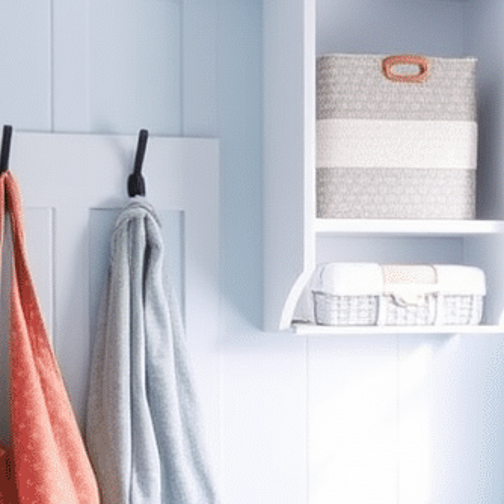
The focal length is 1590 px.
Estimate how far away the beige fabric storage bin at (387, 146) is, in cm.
276.4
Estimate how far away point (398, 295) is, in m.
2.803
